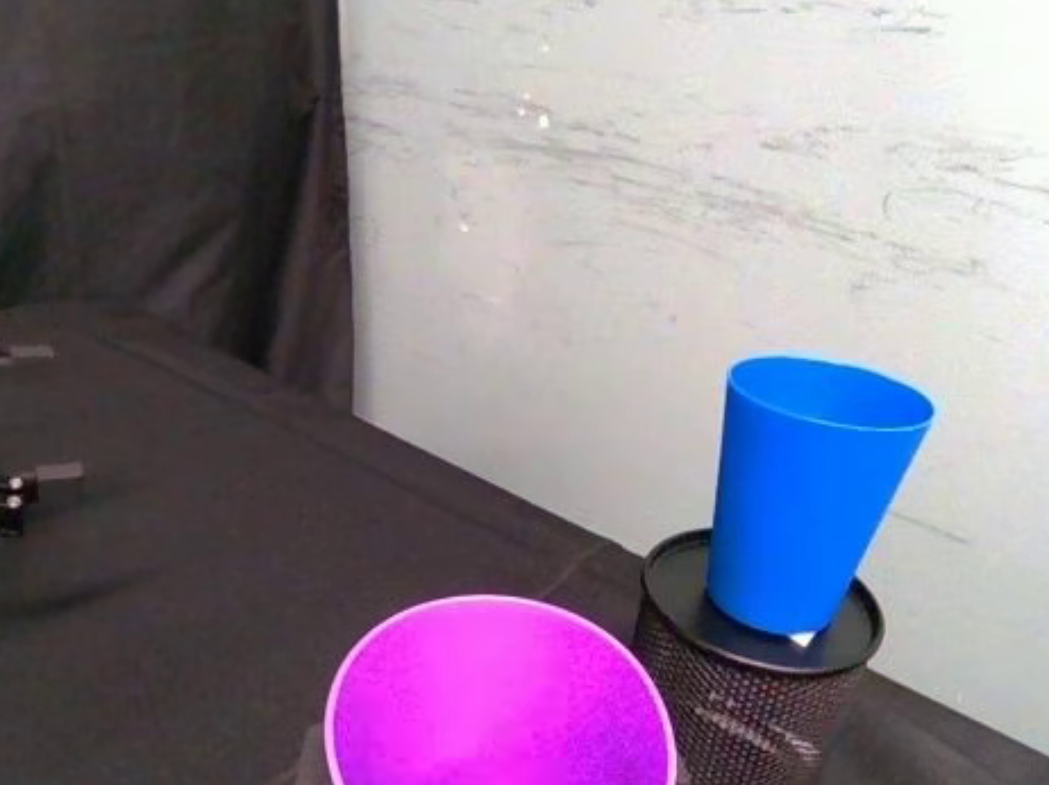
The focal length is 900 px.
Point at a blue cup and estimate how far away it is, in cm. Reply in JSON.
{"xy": [823, 434], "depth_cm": 26.2}
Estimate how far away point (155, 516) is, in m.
0.524
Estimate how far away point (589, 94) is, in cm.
75.2
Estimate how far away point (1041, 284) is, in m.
0.561
